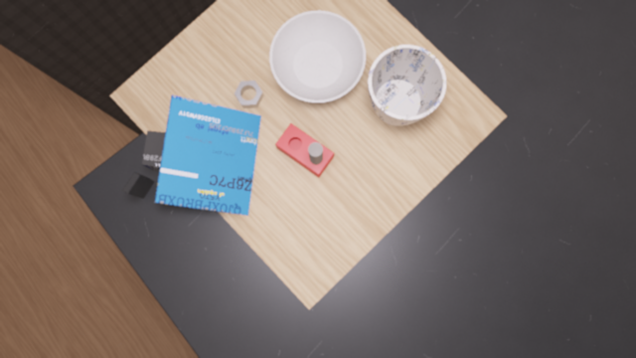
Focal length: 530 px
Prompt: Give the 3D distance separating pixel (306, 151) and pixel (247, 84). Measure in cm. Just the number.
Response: 12.1

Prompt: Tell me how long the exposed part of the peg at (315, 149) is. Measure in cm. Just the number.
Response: 5.6

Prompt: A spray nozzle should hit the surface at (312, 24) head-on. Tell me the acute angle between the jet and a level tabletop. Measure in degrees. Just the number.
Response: 38

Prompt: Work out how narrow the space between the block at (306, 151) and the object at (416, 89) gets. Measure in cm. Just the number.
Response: 7.3

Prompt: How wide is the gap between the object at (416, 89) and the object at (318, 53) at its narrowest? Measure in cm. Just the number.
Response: 1.6

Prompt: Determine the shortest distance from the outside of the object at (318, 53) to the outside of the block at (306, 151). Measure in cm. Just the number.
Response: 3.2

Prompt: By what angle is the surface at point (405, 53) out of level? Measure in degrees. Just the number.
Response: 84

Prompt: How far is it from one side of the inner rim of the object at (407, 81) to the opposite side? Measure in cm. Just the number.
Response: 8.4

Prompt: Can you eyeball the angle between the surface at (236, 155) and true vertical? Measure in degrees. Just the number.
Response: 61

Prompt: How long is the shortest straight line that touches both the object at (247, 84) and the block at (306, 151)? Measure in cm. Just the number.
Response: 5.4

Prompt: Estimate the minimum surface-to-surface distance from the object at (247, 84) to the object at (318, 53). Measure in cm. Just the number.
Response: 2.7

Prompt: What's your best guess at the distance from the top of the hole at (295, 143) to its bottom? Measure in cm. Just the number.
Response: 1.2

